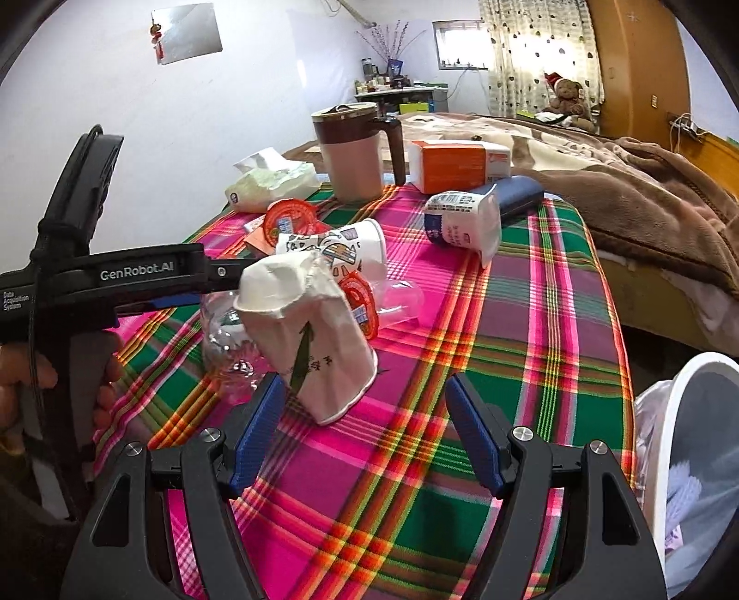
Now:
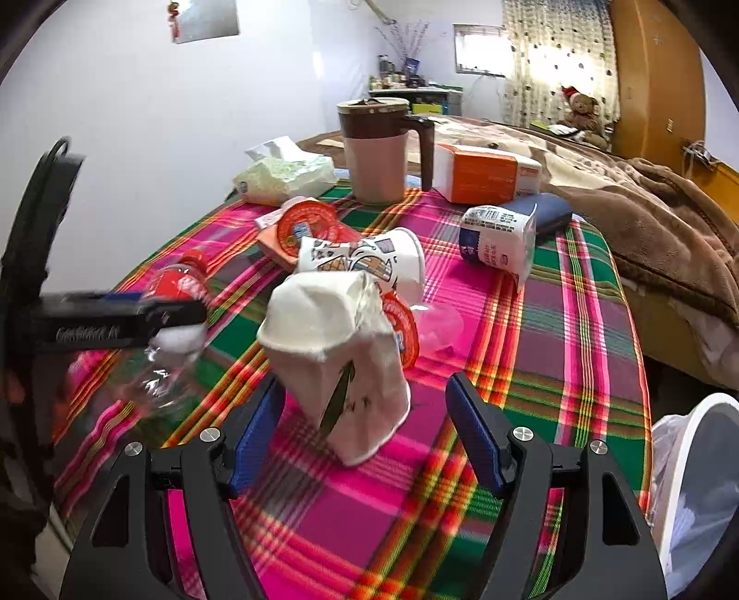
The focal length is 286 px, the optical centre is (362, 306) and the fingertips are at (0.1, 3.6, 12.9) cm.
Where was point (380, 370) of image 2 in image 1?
[334, 329]
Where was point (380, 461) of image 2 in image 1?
[352, 420]
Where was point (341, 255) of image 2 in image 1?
[311, 245]
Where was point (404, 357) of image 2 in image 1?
[368, 327]
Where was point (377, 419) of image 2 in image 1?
[341, 378]
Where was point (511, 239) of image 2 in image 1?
[471, 218]
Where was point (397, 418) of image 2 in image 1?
[364, 381]
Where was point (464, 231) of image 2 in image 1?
[428, 217]
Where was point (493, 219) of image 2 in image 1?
[453, 202]
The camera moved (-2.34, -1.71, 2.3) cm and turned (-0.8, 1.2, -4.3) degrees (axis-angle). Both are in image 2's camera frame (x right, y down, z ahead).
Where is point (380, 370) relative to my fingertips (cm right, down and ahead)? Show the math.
In image 1: (334, 329)
Lens distortion: small
Without the rotation = (334, 329) rotated by (0.8, -1.2, 4.3) degrees = (326, 323)
Disparity in x = 326 − 380 = -54 px
Pixels from centre = 326 − 362 = -36 px
Depth = (focal length × move right − pixels from centre × move ahead) / disparity = (286 × (-2.34) − (-36) × 2.3) / (-54) = (-669.24 − (-82.8)) / (-54) = -586.44 / (-54) = 10.9 cm
Right of the camera = (x − centre x) × depth / focal length = (380 − 362) × 10.9 / 286 = 0.7 cm
Down from the camera = (y − centre y) × depth / focal length = (370 − 306) × 10.9 / 286 = 2.4 cm
From the fingertips = (right, down, depth) − fingertips = (0.7, 2.4, 10.9) − (0.1, 3.6, 12.9) = (0.6, -1.2, -2.0) cm
Between the fingers? maybe
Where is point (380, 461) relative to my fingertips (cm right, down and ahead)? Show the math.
In image 1: (352, 420)
Lens distortion: too large to triangulate
Depth ≈ 12.8 cm
Right of the camera ≈ 0.9 cm
Down from the camera ≈ 7.8 cm
From the fingertips = (right, down, depth) − fingertips = (0.9, 7.8, 12.8) − (0.1, 3.6, 12.9) = (0.8, 4.2, -0.1) cm
Between the fingers? no
